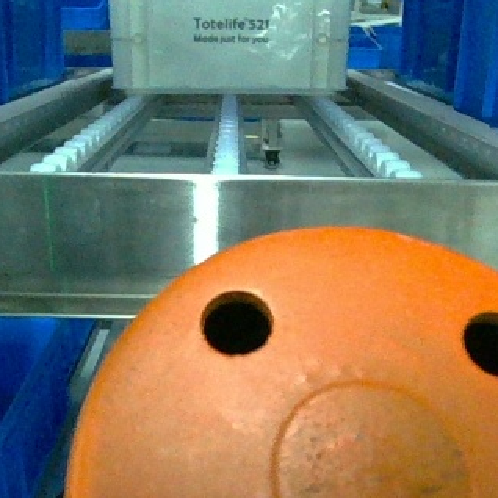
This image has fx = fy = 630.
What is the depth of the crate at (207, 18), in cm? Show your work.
Real span ≈ 36.9 cm
Edge pixels: (111, 18), (348, 18)
Span in pixels = 348 - 111 = 237 px
Depth = focal length · real span / span in pixels = 630 · 36.9 / 237 = 98.1 cm
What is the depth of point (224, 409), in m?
0.071
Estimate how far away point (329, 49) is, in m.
1.001
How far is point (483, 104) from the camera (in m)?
0.698
